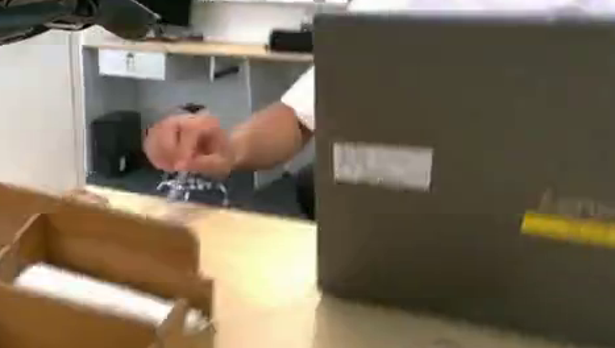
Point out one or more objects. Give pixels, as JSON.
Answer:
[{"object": "white label", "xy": [382, 166]}, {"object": "yellow sticker", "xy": [588, 232]}]

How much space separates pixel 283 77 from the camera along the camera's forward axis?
283.7cm

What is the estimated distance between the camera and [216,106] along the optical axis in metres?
2.907

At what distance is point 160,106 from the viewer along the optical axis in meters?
2.940

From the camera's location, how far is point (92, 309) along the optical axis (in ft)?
0.766

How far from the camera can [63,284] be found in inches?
10.44
